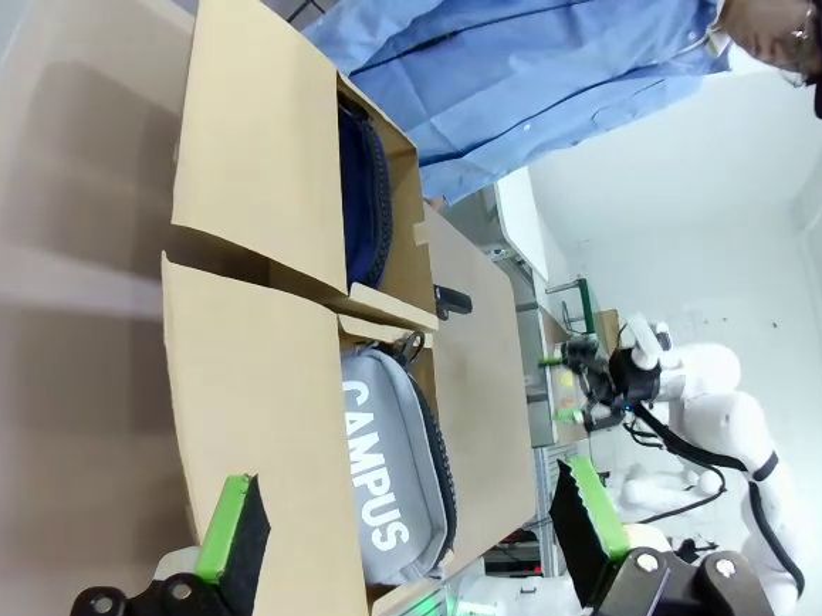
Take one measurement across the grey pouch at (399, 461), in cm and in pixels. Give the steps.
Real size ≈ 18.9 cm
Endpoints: (385, 349), (415, 580)
Apparent size = √((415 - 385)² + (580 - 349)²) = 233 px
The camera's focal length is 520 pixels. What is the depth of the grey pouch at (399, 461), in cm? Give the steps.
Distance from the camera = focal length × real size / apparent size = 520 × 18.9 / 233 = 42.2 cm
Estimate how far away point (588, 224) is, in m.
3.115
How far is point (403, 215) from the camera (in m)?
0.594
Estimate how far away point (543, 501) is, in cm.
202.5
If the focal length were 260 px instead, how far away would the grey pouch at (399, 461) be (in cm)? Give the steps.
Distance from the camera = focal length × real size / apparent size = 260 × 18.9 / 233 = 21.1 cm
